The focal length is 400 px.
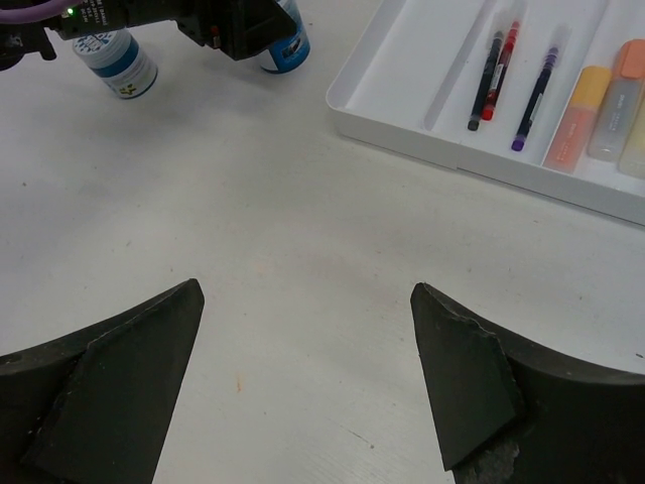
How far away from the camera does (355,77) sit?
40.2 centimetres

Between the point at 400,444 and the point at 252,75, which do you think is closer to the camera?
the point at 400,444

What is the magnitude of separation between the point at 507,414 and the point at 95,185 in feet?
1.655

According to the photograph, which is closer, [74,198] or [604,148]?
[604,148]

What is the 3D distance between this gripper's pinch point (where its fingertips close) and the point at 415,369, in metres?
0.193

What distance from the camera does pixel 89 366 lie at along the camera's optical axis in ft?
0.258

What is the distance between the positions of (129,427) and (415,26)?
0.459m

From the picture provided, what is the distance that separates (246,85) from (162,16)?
0.450 ft

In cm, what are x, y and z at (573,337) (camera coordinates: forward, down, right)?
(28.9, 6.6, 18.6)

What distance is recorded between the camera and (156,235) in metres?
0.415

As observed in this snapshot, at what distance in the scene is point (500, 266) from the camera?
31.9cm

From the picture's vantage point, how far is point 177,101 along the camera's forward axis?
47.9cm

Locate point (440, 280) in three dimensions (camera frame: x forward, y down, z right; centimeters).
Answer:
(32.7, 2.7, 9.8)

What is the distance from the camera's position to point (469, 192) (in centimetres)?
34.8

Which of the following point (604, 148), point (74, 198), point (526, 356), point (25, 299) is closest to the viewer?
point (526, 356)

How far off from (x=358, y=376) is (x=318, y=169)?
0.654 feet

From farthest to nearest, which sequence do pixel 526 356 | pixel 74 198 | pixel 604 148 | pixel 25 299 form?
pixel 74 198 > pixel 25 299 > pixel 604 148 > pixel 526 356

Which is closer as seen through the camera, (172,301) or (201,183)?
(172,301)

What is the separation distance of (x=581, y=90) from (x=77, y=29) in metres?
0.409

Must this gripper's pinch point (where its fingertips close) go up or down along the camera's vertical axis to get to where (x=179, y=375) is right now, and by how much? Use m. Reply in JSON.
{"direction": "down", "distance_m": 0.025}

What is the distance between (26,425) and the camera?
0.205 ft

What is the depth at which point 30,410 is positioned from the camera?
63mm

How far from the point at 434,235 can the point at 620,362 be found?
0.525 feet

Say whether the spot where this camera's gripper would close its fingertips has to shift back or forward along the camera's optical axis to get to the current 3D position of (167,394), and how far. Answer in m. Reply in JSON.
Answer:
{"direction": "back", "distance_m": 0.030}

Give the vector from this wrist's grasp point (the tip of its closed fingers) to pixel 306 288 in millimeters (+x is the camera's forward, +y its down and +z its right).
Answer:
(204, 20, -8)

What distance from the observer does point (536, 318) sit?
29.9cm

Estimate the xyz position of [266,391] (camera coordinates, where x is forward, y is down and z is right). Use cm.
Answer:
(33.0, 12.0, -4.7)
